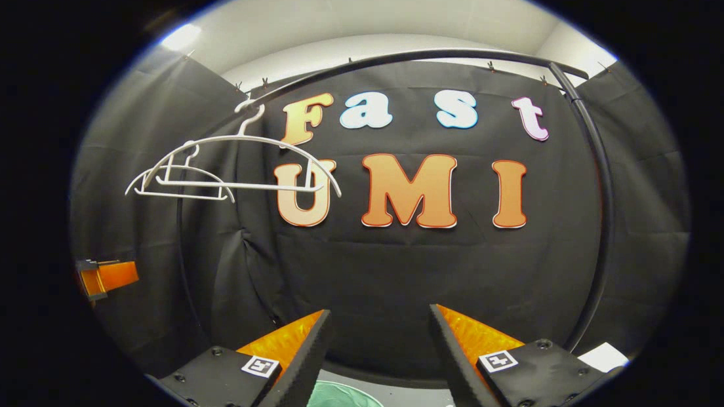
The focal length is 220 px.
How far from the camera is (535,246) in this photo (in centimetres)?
65.2

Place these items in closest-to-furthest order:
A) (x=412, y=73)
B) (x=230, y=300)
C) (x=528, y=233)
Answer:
1. (x=528, y=233)
2. (x=230, y=300)
3. (x=412, y=73)

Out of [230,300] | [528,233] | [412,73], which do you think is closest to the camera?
[528,233]

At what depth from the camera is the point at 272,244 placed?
39.19 inches

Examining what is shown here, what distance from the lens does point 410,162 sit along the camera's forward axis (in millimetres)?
843

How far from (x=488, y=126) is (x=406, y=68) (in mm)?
615

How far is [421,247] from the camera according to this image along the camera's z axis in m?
0.78

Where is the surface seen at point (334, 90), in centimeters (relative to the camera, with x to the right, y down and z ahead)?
(-17.0, -74.4, 103.4)

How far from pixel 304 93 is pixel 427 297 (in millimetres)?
1392

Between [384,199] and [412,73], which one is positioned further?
[412,73]

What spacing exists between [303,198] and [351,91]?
2.344 ft

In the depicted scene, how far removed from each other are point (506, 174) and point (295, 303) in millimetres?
1231

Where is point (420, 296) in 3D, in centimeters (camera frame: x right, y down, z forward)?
(23.7, 43.4, 75.9)

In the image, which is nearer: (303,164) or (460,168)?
(460,168)

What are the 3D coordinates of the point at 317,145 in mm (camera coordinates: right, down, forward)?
(-219, -323, 964)

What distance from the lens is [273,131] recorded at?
41.39 inches

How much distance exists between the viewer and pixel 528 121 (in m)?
0.75

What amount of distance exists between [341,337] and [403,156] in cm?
102.5

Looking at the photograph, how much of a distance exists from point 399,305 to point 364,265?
0.25m

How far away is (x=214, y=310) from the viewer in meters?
0.68

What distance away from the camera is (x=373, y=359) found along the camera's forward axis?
79.9 centimetres

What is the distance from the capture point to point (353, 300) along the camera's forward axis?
0.83 m

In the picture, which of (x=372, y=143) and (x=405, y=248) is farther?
(x=372, y=143)
